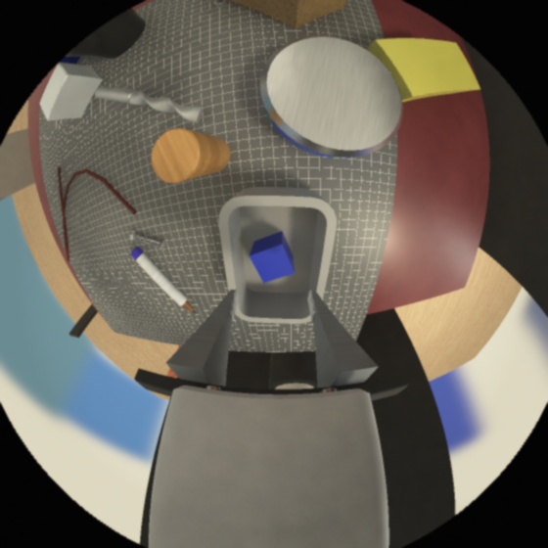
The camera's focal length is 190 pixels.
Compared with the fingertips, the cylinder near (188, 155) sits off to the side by 3.9 centimeters to the left.
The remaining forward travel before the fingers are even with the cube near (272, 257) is 3.4 centimeters.
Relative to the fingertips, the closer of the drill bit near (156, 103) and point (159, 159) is point (159, 159).
